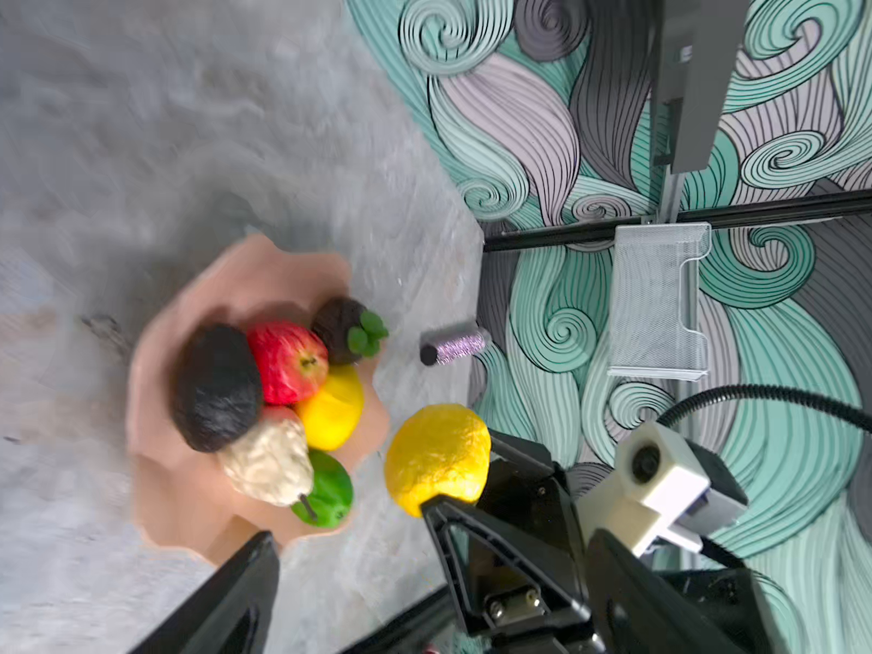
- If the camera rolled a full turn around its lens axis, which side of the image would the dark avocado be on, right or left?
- left
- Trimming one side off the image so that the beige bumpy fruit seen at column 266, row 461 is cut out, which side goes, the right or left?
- left
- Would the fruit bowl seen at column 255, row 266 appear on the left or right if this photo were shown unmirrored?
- left
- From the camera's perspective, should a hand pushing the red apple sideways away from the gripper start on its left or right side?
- right
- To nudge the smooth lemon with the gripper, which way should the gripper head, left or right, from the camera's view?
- left
